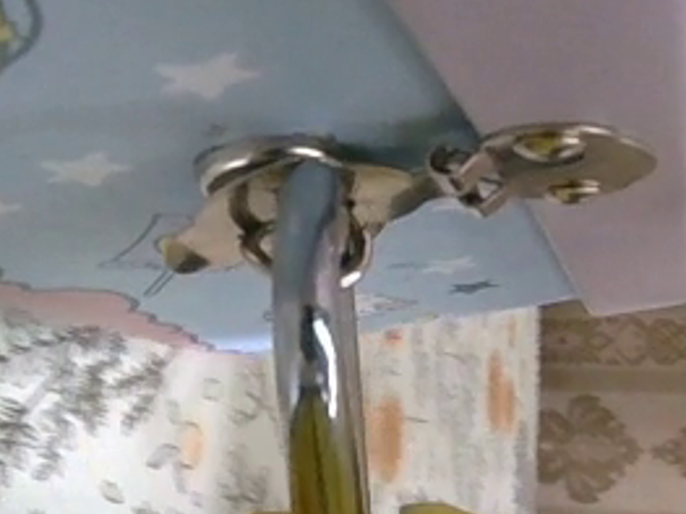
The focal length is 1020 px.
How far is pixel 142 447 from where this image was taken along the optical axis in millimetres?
182

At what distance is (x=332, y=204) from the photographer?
7.0cm

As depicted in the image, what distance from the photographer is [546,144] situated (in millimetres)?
71

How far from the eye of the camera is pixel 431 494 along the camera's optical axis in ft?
1.232

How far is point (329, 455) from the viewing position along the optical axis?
0.066m

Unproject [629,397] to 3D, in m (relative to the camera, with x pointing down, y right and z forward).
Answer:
(0.090, 0.184, 0.660)

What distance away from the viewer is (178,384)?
0.195 meters

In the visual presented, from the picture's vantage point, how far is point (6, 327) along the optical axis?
0.480 ft

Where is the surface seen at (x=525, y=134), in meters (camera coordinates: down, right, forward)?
(-0.008, 0.012, 0.069)

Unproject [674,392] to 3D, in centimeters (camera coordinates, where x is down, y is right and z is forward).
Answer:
(8.6, 21.1, 65.4)

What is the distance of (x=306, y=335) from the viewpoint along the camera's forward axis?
64 mm

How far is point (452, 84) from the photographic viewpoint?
64 millimetres
